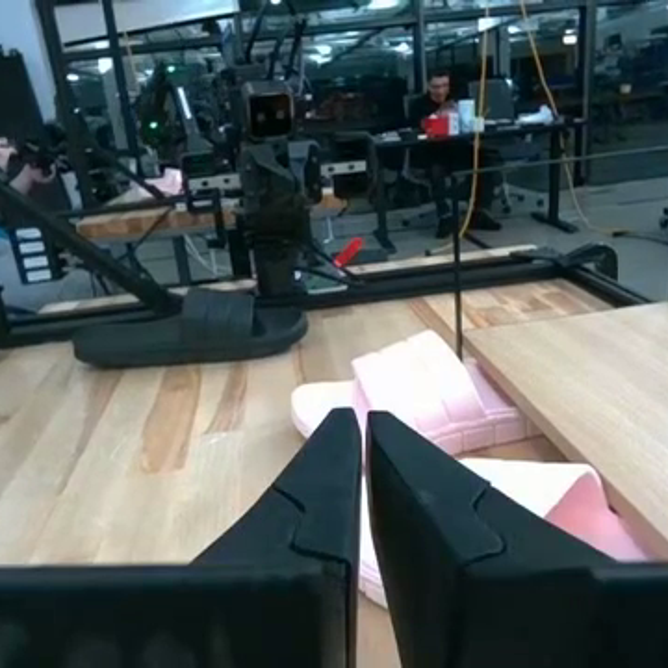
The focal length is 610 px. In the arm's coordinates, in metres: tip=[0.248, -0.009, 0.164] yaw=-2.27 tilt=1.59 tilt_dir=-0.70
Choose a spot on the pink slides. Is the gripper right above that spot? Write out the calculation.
Pink slides: pixel (442, 401)
Spot straight below the gripper: below the image
Error right in the image ≈ 0.060 m
Error up in the image ≈ 0.284 m
Image right, in the arm's axes = (cos(yaw), sin(yaw)) = (cos(-2.27), sin(-2.27)) = (-0.644, -0.765)
Image up, in the arm's axes = (-sin(yaw), cos(yaw)) = (0.765, -0.644)
Move = error right × image right + error up × image up = 0.060 × (-0.644, -0.765) + 0.284 × (0.765, -0.644) = (0.179, -0.229) m
Goal = tip + move = (0.248, -0.009) + (0.179, -0.229) = (0.427, -0.238) m
Distance to move = √(0.179² + (-0.229)²) = 0.291 m
Lined up (within 0.02 m)? 0.291 ≥ 0.02, so no
